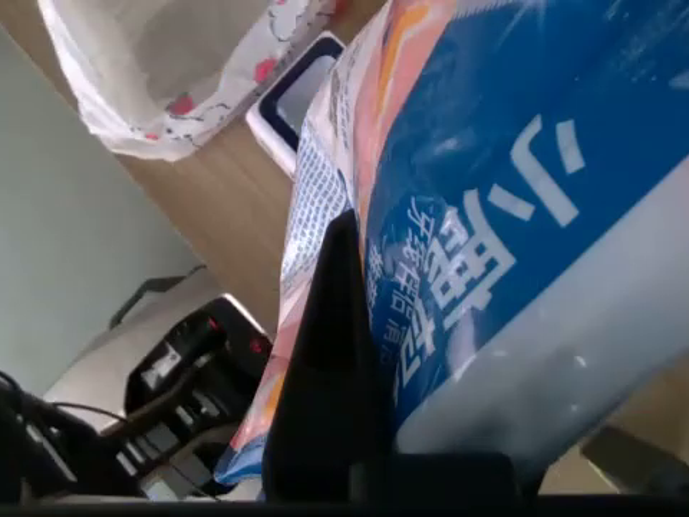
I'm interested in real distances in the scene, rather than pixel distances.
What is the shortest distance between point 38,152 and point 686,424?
6.062ft

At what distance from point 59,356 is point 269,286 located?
1288mm

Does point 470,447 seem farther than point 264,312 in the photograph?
No

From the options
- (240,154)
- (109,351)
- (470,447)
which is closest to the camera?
(470,447)

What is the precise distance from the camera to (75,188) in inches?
59.83

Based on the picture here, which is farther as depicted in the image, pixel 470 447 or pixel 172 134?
pixel 172 134

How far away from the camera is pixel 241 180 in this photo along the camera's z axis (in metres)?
0.47

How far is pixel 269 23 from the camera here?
37.8 centimetres

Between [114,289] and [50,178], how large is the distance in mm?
466

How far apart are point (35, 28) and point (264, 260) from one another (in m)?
0.43

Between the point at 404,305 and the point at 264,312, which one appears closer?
the point at 404,305

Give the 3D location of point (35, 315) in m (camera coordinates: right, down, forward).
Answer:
(-0.979, 0.180, 1.454)

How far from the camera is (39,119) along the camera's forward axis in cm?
159.6

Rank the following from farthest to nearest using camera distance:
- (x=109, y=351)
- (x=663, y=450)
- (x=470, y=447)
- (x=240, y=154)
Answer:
(x=109, y=351), (x=240, y=154), (x=663, y=450), (x=470, y=447)

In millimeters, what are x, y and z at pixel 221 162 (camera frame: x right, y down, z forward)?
(-125, -99, 480)

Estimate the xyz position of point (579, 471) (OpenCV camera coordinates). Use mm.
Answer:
(182, 165, 368)

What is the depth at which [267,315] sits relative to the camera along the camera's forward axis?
1.444ft

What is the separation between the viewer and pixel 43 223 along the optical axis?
1.51m

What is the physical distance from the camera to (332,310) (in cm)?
8.3

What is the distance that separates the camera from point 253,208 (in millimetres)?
465

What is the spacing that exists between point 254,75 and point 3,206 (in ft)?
5.20

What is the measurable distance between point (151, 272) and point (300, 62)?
119.2 cm

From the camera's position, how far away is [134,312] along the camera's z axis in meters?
1.41
